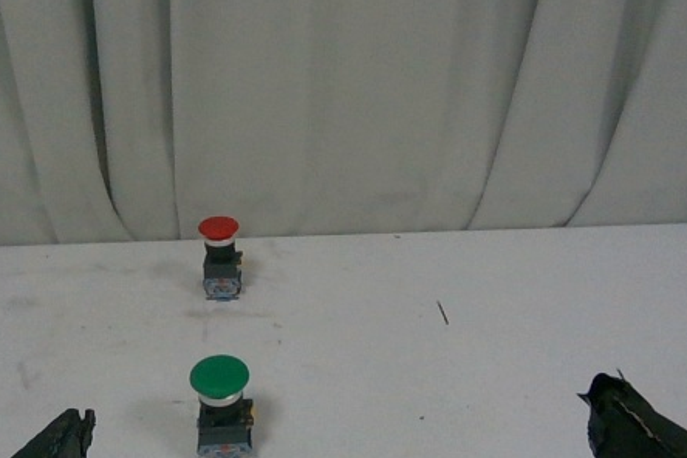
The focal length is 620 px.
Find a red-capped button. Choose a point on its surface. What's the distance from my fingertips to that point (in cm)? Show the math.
Where the fingertips would meet: pixel (314, 411), depth: about 10.0 cm
Red-capped button: pixel (214, 228), depth: about 58.6 cm
Ahead = object depth - fingertip depth = 58.6 - 10.0 = 48.6 cm
Right of the fingertips: about -5.7 cm
Down from the fingertips: about -6.5 cm
Straight-line distance = sqrt(ahead^2 + right^2 + down^2) = sqrt(48.6^2 + (-5.7)^2 + (-6.5)^2) = 49.4 cm
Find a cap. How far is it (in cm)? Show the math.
Position in the image: (222, 375)
Opposite edges: (191, 380), (246, 380)
Apparent size = 246 - 191 = 55 px
Actual size: about 3.6 cm
Depth = focal length * actual size / apparent size = 620 * 3.6 / 55 = 40.6 cm
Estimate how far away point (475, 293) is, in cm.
61.2
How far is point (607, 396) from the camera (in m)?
0.094
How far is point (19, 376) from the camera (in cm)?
52.3
